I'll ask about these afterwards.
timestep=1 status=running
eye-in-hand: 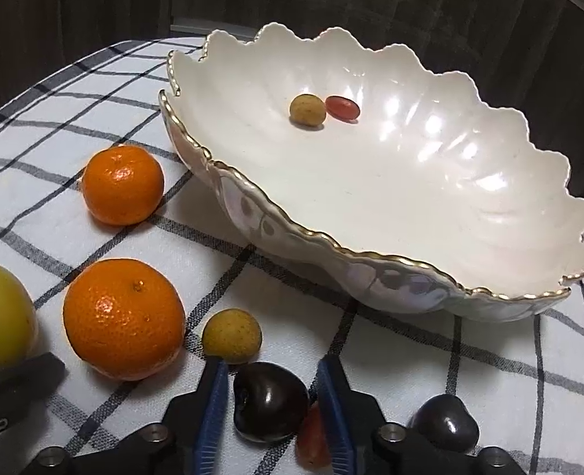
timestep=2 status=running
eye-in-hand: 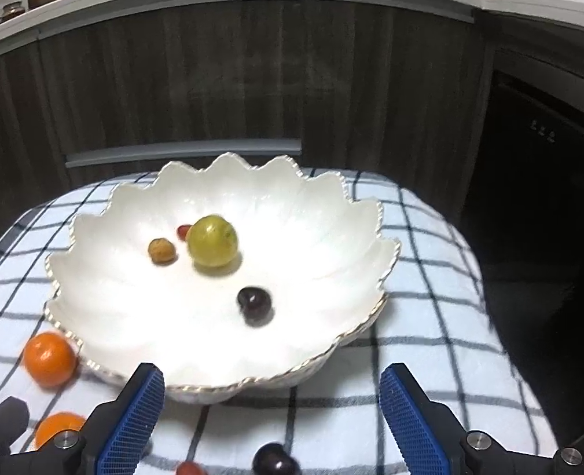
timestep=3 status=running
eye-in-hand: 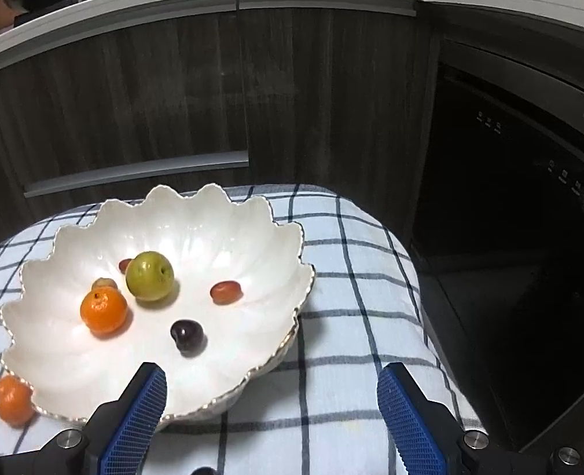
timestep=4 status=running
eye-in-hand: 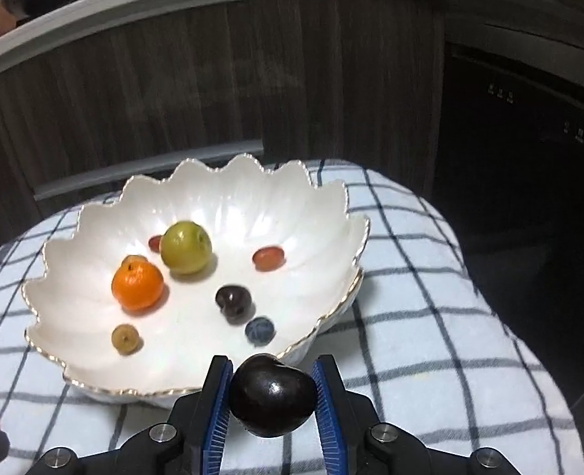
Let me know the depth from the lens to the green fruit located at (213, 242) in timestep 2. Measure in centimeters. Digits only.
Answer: 30.4
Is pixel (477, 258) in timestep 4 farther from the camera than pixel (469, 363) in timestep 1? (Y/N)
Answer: Y
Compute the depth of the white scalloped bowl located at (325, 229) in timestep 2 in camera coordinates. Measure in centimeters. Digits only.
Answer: 34.4
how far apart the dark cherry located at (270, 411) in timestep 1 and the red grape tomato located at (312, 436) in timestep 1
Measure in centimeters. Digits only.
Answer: 1.9
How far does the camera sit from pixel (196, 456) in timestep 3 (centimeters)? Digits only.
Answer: 21.3
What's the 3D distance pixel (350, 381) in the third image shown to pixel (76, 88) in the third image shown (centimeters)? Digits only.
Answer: 74.1
